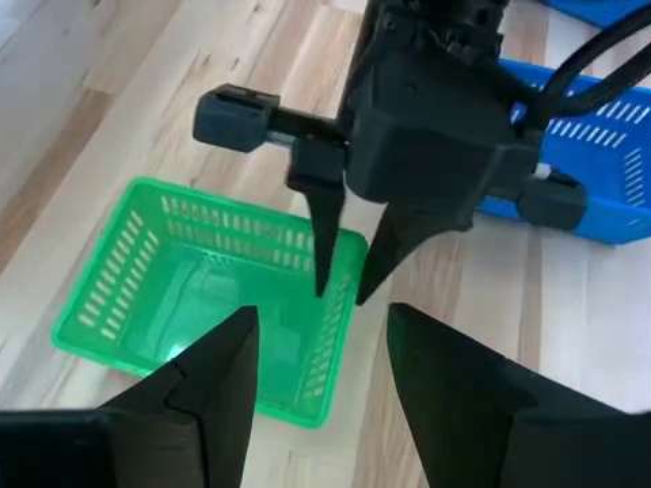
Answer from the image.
**Along the gripper's forward direction, how far do the fingertips have left to the green basket at (201, 255)?
(a) 4 in
(b) 30 in
(c) 15 in
(d) 8 in**
d

**Along the gripper's forward direction, how far do the fingertips have left to the blue basket at (625, 148)?
(a) 11 in
(b) 7 in
(c) 5 in**
a

**Align with the blue basket at (625, 148): left or right?
(a) right
(b) left**
a

**The green basket at (201, 255) sits on which side of the fingers, left or right?
(a) left
(b) right**
a

